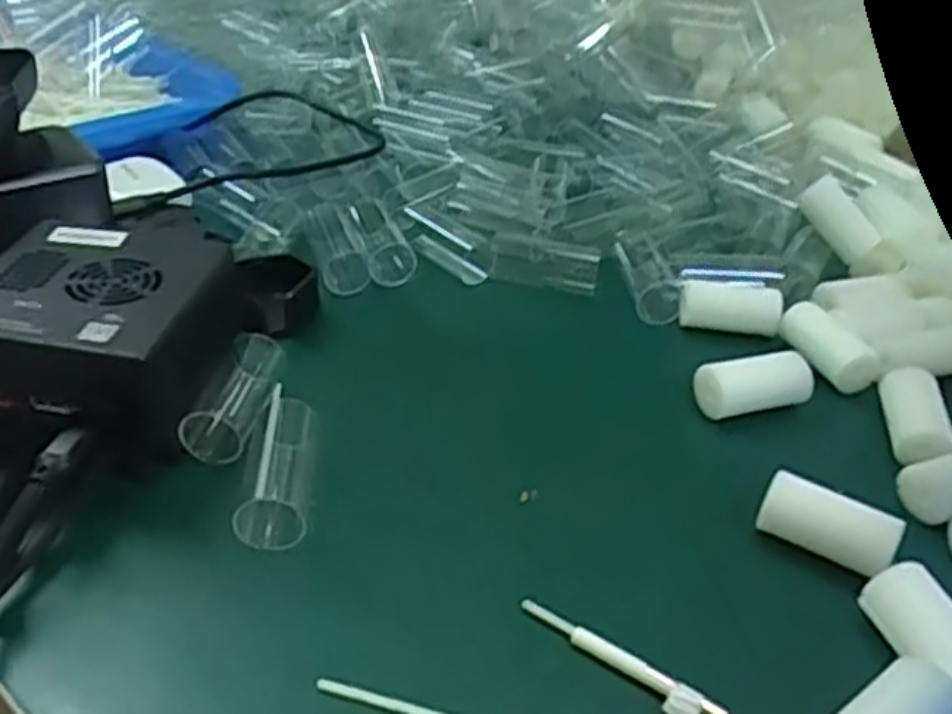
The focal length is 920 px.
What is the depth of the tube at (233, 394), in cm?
32.5
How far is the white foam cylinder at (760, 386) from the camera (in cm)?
35.1
